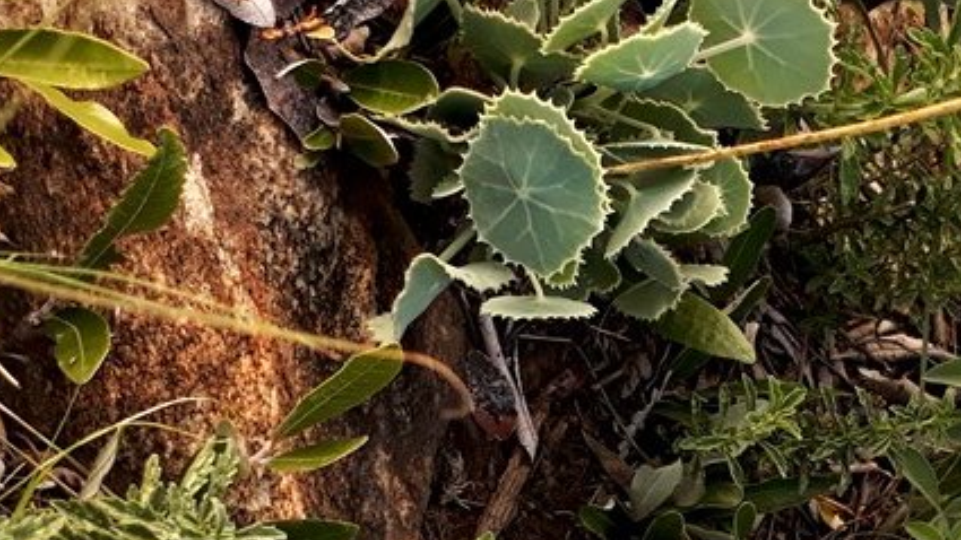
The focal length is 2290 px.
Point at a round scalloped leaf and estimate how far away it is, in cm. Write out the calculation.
Location: (532, 184)
Opposite edges: (507, 91), (557, 272)
Size in the image = sqrt((557 - 507)**2 + (272 - 91)**2) = 188 px
Physical size ~ 6.2 cm
Distance from the camera = focal length * physical size / size in the image = 2290 * 6.2 / 188 = 75.5 cm
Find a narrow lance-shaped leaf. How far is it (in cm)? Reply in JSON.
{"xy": [23, 57], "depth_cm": 69.2}
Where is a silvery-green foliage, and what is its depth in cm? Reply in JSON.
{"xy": [598, 89], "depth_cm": 80.8}
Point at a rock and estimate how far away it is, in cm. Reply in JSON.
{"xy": [215, 238], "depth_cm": 77.3}
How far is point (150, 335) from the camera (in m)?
0.760
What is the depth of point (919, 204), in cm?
88.1
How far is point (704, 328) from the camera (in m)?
0.868
